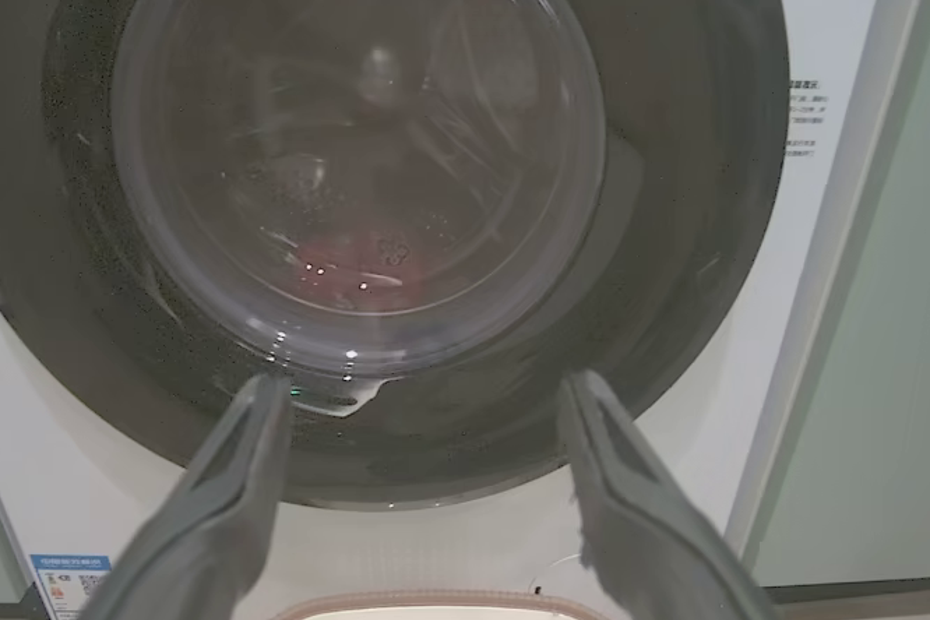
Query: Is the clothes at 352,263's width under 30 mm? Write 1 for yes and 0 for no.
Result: 0
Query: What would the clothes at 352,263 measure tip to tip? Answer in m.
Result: ~0.094 m
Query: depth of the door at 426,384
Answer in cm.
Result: ~47.1 cm
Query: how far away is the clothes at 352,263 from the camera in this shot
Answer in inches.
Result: ~18.8 in
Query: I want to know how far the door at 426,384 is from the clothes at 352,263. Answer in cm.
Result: ~9.8 cm
